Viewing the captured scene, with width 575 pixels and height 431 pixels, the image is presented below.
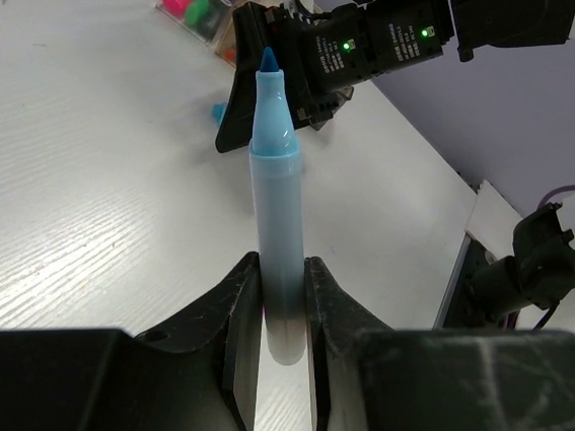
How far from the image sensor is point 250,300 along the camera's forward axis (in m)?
0.098

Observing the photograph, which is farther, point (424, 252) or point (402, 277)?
point (424, 252)

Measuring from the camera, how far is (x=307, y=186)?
0.437 meters

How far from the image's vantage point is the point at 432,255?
0.499 m

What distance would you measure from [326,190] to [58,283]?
282mm

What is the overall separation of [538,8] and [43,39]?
0.381 meters

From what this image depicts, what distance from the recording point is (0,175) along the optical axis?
26.8 cm

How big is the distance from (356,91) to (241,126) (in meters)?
0.336

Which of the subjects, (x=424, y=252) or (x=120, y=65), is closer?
(x=120, y=65)

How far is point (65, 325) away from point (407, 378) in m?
0.261

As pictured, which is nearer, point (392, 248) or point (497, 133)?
point (392, 248)

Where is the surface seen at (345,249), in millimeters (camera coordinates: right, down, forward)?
(61, 36, 416)

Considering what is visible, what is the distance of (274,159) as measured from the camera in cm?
10.6

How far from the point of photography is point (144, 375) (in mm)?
34

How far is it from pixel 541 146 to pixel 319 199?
1.473ft

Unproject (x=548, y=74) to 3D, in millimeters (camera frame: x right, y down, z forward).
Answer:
(399, -216, 591)

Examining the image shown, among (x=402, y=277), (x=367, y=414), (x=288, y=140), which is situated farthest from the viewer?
(x=402, y=277)

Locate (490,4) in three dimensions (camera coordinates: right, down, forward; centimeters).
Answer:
(12.9, -13.4, 24.7)

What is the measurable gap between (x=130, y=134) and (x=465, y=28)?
0.895 feet

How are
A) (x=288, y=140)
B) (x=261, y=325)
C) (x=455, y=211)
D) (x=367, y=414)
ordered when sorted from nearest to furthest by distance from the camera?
(x=367, y=414)
(x=261, y=325)
(x=288, y=140)
(x=455, y=211)

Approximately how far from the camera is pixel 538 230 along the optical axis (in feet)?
1.375

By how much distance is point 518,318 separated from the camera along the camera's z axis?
53.4 centimetres

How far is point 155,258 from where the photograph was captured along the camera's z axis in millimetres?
297
